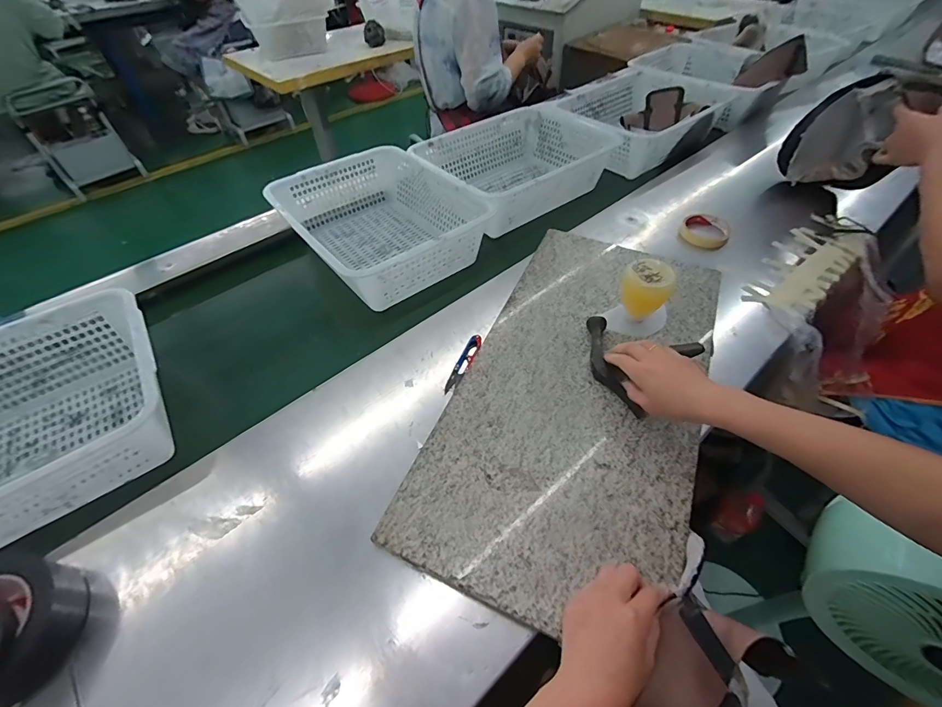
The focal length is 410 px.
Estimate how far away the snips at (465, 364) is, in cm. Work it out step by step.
Endpoints: (479, 335), (446, 394)
True span ≈ 9.7 cm
Span in pixels = √((479 - 446)² + (394 - 335)²) = 68 px
Distance from the camera = focal length · true span / span in pixels = 410 · 9.7 / 68 = 58.5 cm
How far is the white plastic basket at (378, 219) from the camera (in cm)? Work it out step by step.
Endpoints: (263, 189), (492, 214)
True span ≈ 44.9 cm
Span in pixels = √((492 - 263)² + (214 - 189)²) = 230 px
Distance from the camera = focal length · true span / span in pixels = 410 · 44.9 / 230 = 80.0 cm
